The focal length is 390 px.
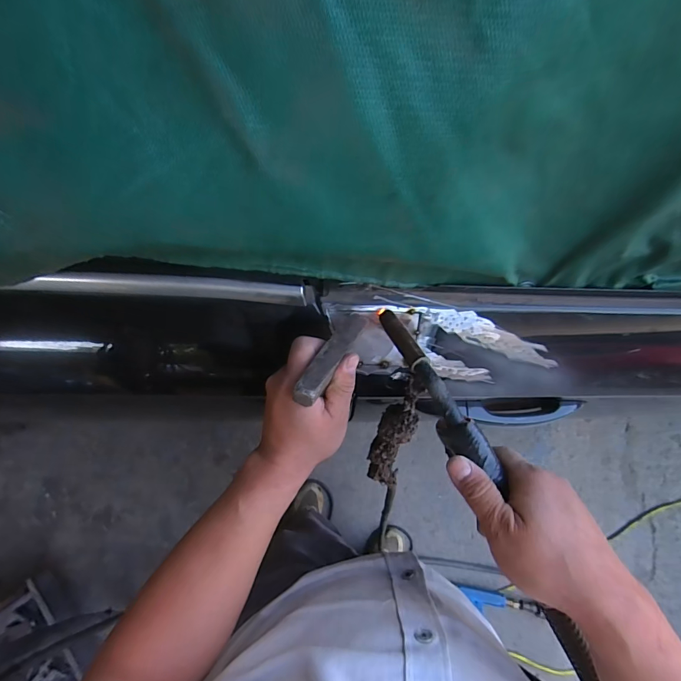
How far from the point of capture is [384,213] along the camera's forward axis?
0.267 m

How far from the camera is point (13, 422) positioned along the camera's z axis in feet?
3.785

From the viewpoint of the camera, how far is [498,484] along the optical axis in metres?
0.292

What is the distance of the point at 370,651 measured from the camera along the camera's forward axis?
0.257 metres

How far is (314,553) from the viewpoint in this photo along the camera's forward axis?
524mm

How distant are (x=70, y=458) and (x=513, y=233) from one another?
1.437 metres

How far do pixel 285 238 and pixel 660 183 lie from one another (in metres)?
0.287

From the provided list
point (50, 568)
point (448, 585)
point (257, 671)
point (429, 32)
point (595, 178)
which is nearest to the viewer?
point (429, 32)

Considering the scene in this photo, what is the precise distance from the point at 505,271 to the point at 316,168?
21.1cm

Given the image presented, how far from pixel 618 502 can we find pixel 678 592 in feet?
1.016

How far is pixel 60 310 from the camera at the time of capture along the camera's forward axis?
1.536 m

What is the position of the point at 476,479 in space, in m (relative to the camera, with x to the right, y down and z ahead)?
(0.101, 0.104, 0.284)

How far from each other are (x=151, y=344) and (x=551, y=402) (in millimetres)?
1478

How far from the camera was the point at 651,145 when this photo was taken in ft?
0.980

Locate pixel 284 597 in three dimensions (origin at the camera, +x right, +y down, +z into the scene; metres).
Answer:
(-0.058, 0.266, 0.377)

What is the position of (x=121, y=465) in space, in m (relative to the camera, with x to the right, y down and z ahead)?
(-0.754, 0.432, 1.278)

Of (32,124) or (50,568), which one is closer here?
(32,124)

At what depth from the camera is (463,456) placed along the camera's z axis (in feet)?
0.974

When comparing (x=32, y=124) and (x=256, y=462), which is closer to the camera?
(x=32, y=124)

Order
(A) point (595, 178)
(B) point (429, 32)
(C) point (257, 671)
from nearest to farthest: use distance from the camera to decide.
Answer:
(B) point (429, 32)
(C) point (257, 671)
(A) point (595, 178)

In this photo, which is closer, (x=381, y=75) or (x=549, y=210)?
(x=381, y=75)

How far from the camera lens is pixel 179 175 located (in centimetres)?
24.0

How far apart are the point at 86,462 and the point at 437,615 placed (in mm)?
1330
